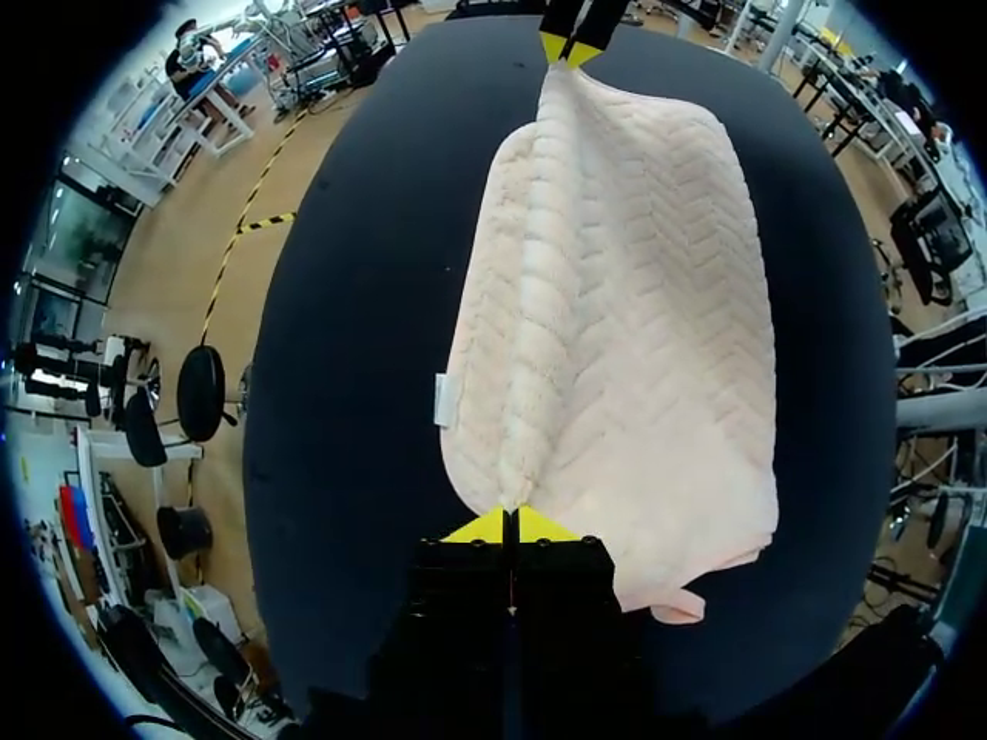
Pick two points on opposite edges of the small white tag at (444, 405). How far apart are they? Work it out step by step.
Real span ~ 3.2 cm
Edges: (443, 427), (446, 375)
Span in the image = sqrt((446 - 443)**2 + (427 - 375)**2) = 52 px
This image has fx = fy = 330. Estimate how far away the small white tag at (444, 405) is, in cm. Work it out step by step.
Depth = focal length * real span / span in the image = 330 * 3.2 / 52 = 20.3 cm
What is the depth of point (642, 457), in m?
0.164
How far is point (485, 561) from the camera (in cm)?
7.5
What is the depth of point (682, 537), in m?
0.153
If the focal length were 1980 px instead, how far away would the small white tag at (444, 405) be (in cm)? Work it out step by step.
Depth = focal length * real span / span in the image = 1980 * 3.2 / 52 = 121.8 cm
